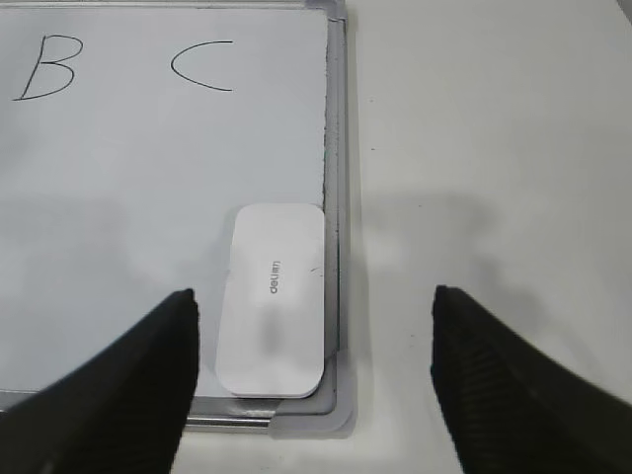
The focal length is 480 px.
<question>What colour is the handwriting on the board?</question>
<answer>The handwriting is black.</answer>
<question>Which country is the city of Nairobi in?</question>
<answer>Kenya</answer>
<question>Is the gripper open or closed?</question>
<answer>The gripper is open.</answer>
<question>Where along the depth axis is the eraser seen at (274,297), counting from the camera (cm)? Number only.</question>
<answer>29.5</answer>
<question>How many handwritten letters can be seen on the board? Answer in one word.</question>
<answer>Two</answer>
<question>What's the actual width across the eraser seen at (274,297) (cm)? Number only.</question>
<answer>6.1</answer>
